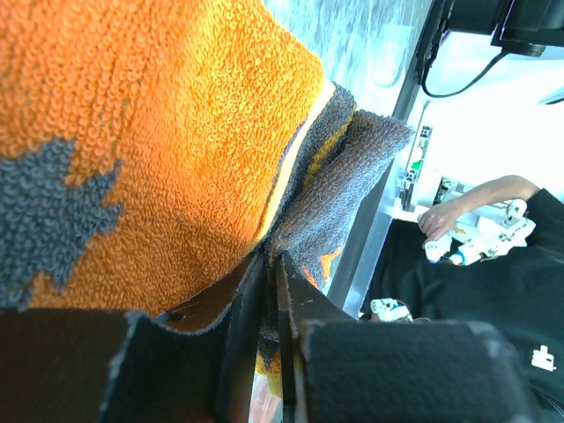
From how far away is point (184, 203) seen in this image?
91 millimetres

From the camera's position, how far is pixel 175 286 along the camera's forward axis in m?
0.10

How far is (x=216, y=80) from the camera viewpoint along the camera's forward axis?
8.8 centimetres

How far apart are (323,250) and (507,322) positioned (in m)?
0.99

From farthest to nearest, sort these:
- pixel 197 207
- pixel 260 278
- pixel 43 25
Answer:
1. pixel 260 278
2. pixel 197 207
3. pixel 43 25

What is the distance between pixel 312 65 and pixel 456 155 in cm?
119.7

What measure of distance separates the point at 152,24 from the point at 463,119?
1.22m

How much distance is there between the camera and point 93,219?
0.07 meters

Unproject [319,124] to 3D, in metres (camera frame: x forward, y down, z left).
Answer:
(0.135, -0.035, -0.015)

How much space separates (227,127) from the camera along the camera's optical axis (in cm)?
9.8

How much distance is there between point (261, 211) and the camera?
120 millimetres

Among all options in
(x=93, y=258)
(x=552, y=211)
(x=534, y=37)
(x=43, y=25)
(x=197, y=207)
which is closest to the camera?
(x=43, y=25)

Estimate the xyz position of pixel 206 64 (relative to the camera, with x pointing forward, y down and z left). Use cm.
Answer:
(8.3, -3.6, 1.8)

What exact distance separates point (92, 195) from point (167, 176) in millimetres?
19

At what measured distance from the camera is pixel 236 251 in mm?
117

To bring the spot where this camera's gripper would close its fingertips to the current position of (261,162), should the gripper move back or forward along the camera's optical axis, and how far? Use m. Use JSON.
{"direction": "back", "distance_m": 0.038}

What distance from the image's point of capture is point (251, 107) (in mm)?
101

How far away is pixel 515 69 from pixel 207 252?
122.3 cm

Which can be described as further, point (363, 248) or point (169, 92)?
point (363, 248)

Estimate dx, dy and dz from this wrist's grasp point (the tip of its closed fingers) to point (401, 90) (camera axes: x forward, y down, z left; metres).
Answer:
(0.231, -0.154, -0.140)

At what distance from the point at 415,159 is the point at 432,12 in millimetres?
518

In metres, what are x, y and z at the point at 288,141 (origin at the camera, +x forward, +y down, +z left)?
(0.119, -0.025, -0.003)

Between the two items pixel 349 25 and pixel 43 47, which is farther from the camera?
pixel 349 25

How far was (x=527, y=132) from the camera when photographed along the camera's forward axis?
1.03 meters

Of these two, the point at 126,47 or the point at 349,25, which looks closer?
the point at 126,47

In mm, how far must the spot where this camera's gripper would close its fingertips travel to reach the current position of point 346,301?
390

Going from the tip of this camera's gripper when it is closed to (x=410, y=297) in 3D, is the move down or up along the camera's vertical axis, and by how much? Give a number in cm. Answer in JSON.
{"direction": "down", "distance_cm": 24.8}
